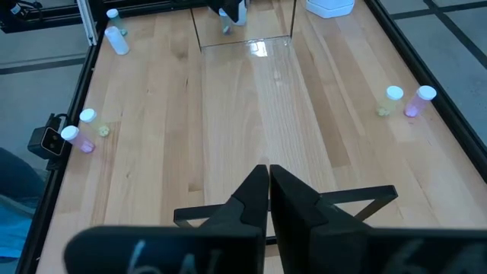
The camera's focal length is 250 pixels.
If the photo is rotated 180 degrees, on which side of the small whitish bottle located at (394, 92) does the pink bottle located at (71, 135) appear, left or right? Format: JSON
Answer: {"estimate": "right"}
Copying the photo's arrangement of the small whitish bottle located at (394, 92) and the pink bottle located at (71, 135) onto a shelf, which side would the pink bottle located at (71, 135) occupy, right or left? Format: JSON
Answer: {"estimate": "left"}
